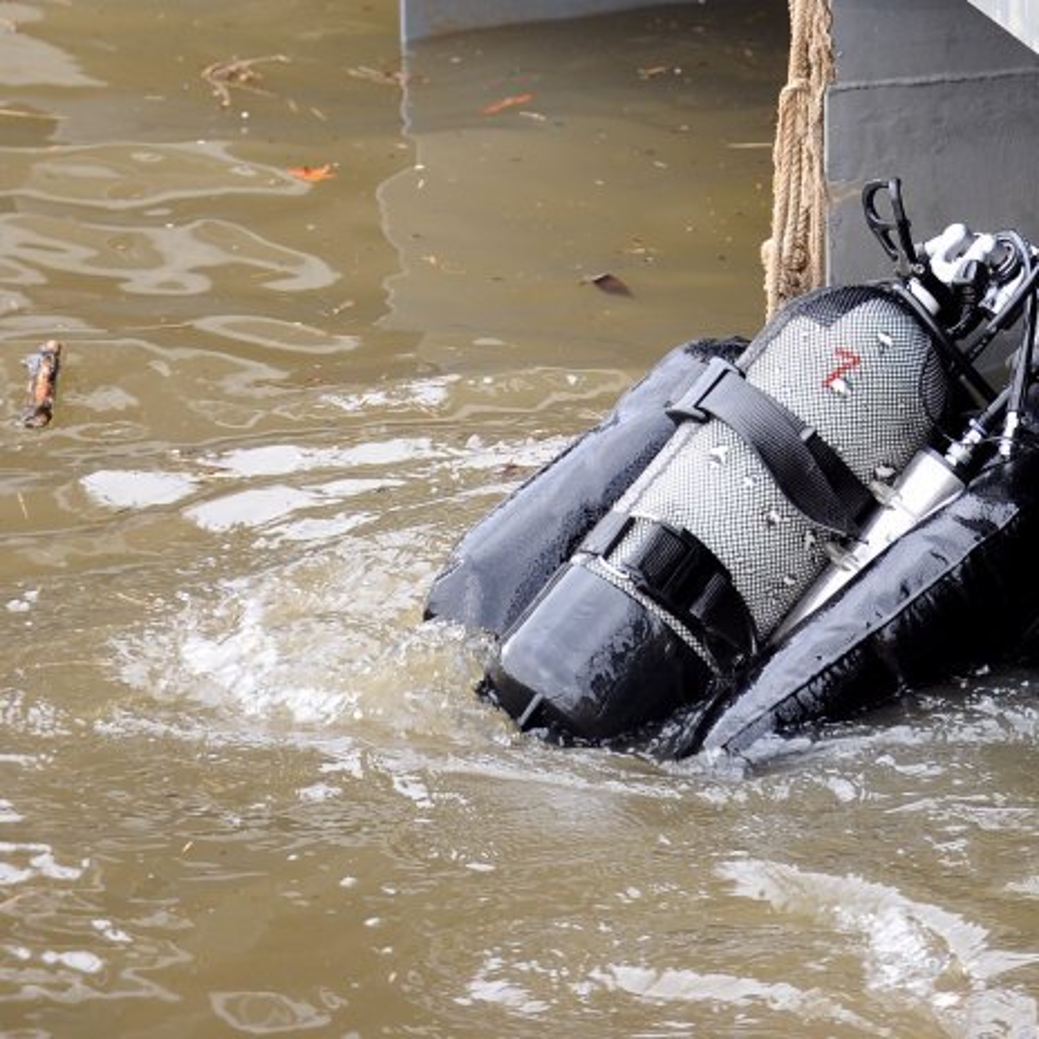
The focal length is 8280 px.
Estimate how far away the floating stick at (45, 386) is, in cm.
1619.4
